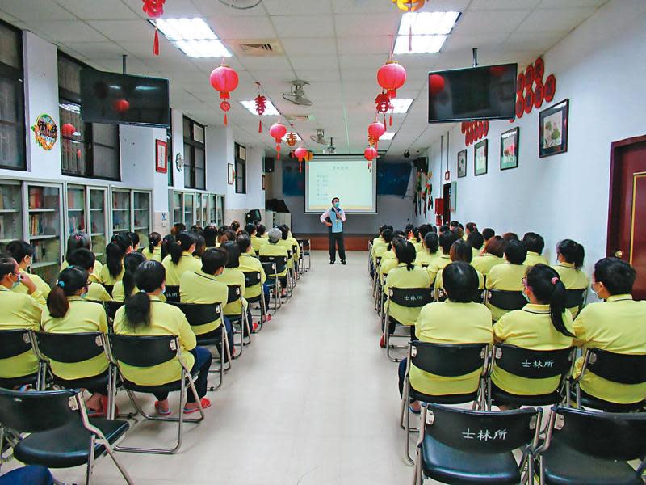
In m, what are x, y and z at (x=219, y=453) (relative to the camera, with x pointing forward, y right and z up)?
(2.51, -0.60, -1.21)

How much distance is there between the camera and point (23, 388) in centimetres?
296

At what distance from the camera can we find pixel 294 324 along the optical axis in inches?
204

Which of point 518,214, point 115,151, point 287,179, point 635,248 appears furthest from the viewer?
point 287,179

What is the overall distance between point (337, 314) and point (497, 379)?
3.42 m

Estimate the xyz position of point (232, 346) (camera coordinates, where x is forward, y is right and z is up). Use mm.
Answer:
(3871, -806, -920)

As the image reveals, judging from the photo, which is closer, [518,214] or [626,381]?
[626,381]

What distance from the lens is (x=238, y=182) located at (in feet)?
42.7

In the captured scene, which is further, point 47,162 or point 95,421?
point 47,162

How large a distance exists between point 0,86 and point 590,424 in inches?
223

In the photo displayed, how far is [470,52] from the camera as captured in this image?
5113 mm

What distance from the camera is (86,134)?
20.5ft

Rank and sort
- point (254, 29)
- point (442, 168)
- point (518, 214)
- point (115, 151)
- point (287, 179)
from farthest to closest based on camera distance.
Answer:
point (287, 179) > point (442, 168) > point (115, 151) > point (518, 214) > point (254, 29)

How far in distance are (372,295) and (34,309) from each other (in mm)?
4842

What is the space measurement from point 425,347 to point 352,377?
1545 mm

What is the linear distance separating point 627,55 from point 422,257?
272cm

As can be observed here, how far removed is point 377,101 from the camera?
5.07m

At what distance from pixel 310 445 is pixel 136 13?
407 centimetres

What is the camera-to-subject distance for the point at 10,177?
14.1 ft

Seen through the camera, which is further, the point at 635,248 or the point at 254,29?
the point at 254,29

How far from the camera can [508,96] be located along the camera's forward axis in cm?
459

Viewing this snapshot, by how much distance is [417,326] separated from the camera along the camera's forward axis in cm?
249

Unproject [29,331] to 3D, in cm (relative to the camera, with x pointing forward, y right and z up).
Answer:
(249, -167, -50)
